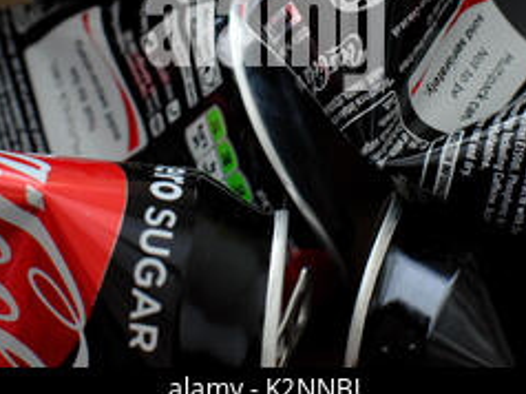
Roughly how long would you say the can lid near 264,127 is? In millimeters, please. Roughly 55 millimeters.
